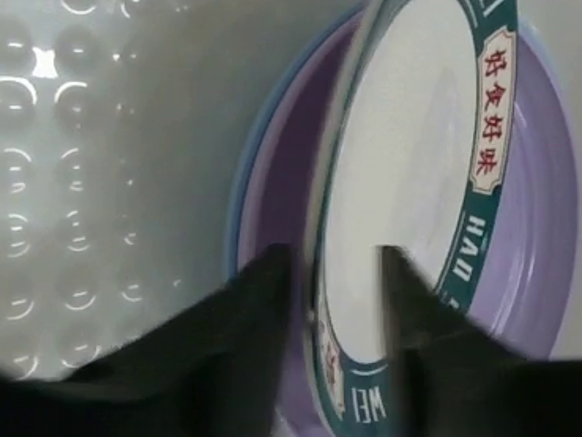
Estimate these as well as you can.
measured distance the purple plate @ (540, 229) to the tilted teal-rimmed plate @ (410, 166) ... 0.135 metres.
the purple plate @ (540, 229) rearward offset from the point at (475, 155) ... 0.079 metres.
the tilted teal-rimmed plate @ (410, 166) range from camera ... 0.169 metres.
